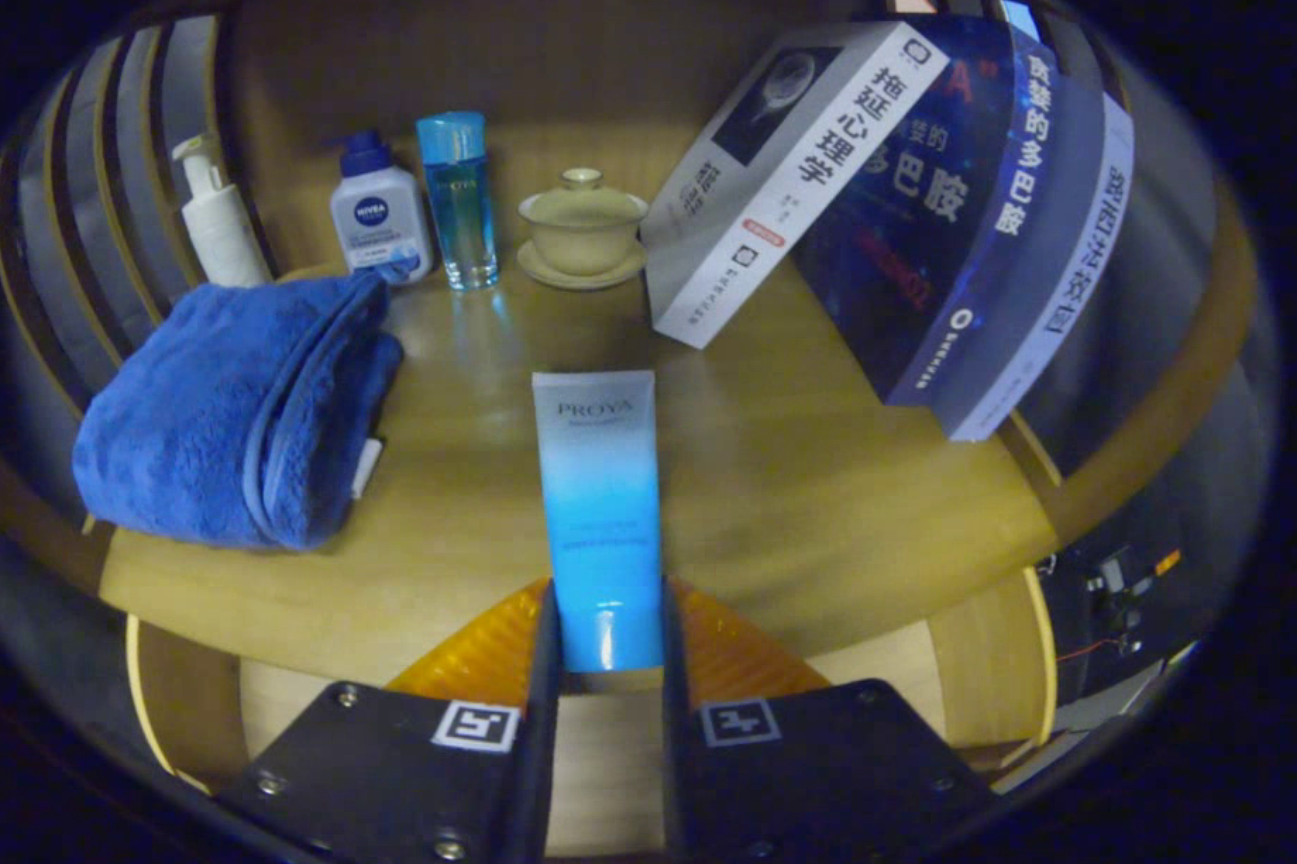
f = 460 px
is the tube over 2 cm wide
Answer in JSON.
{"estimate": true}
What distance is the tube from the camera at? (in cm) Answer in JSON.
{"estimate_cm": 13.5}
Which one's further back, the blue towel seen at (x=224, y=427) or the slim blue bottle? Answer in JSON.
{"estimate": "slim blue bottle"}
